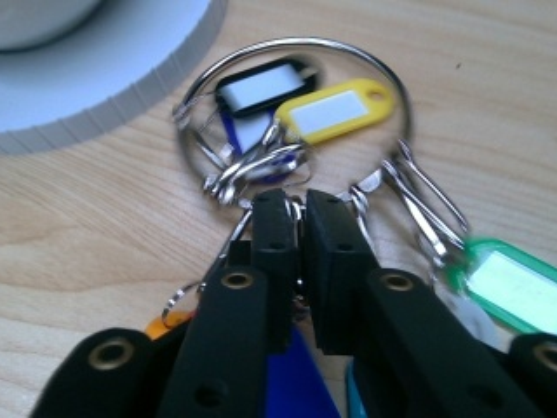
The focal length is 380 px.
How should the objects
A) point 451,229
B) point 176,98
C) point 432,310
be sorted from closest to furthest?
point 432,310, point 451,229, point 176,98

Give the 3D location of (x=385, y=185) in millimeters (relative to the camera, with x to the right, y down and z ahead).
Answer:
(38, -8, 137)

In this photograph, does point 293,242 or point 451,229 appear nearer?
point 293,242

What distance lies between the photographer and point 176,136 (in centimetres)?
15.0

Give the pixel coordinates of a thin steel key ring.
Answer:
[310, 44]

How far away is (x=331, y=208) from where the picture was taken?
0.096 meters

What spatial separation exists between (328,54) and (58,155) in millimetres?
119

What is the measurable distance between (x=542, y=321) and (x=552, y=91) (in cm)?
9.0

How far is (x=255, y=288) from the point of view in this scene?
7.0 cm

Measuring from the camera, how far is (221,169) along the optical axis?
0.143m

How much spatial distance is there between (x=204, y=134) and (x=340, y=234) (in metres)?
0.086

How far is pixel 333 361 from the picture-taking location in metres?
0.110

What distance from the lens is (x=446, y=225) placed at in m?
0.130

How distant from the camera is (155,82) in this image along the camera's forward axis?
149 mm

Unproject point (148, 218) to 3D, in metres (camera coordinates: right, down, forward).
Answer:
(-0.047, 0.003, 0.136)

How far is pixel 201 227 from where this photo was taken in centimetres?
13.4

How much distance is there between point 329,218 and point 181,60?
0.103 m
